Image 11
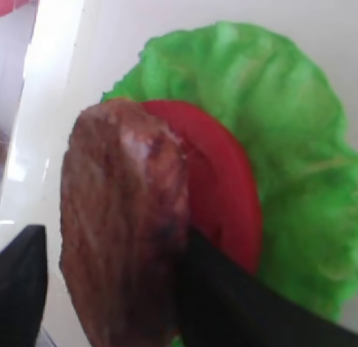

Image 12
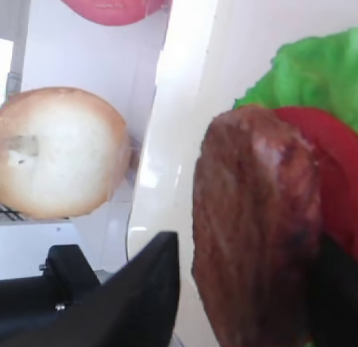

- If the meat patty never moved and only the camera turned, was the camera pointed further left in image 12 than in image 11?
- yes
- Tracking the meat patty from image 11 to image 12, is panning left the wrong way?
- yes
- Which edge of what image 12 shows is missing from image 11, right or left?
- left
